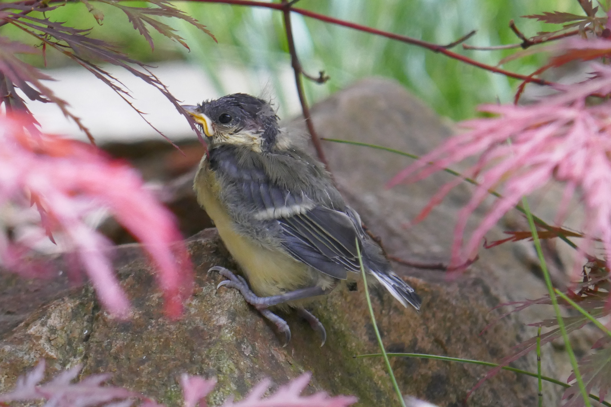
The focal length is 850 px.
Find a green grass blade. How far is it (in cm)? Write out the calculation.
Location: (453, 173)
Edges: (323, 138), (575, 246)
Apparent size = sqrt((575 - 323)^2 + (246 - 138)^2) = 274 px
Actual size: about 9.0 cm
Depth = focal length * actual size / apparent size = 850 * 9.0 / 274 = 27.9 cm
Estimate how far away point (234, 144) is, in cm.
34.4
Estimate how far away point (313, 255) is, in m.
0.306
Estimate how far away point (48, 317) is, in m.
0.289
